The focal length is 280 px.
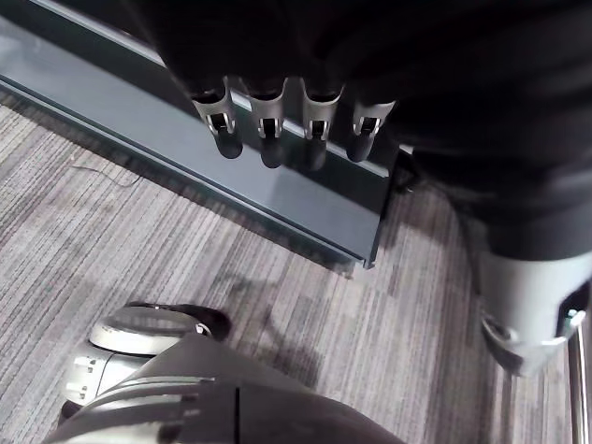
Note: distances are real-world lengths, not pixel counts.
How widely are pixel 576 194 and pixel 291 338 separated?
567 millimetres

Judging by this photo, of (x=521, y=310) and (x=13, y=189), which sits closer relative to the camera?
(x=521, y=310)

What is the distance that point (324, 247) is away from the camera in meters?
0.526

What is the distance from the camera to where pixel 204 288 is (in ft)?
1.833

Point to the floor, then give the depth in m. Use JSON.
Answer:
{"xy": [137, 250], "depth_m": 0.546}

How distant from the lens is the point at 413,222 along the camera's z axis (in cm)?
75.9

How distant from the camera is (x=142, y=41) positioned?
521mm

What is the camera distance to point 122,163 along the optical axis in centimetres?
58.7

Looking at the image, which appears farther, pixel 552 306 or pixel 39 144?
pixel 39 144

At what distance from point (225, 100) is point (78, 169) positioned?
1.916ft

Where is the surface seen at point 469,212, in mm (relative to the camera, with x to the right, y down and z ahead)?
(54, -3, 88)

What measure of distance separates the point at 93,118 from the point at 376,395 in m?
0.722

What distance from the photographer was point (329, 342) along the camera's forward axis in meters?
0.593

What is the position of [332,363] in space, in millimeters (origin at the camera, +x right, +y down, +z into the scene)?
(77, 292, 582)

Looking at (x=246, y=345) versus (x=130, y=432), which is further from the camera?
(x=246, y=345)

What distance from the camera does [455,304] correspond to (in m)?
0.714

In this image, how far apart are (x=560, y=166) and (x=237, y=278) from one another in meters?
0.562

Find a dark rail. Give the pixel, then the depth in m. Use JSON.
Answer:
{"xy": [276, 198], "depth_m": 0.516}

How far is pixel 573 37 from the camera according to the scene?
48mm
